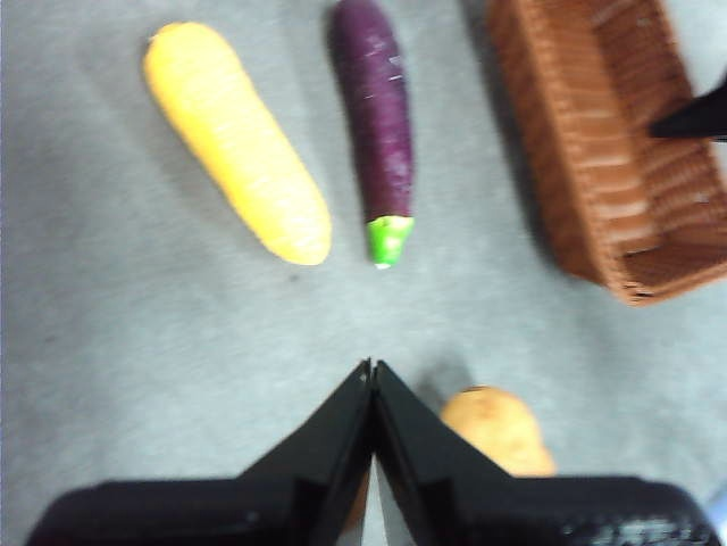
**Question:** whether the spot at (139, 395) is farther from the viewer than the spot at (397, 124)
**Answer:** No.

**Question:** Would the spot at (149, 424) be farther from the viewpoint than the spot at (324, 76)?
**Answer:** No.

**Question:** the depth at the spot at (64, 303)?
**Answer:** Around 9 inches.

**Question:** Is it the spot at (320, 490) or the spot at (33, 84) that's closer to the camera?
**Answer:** The spot at (320, 490).

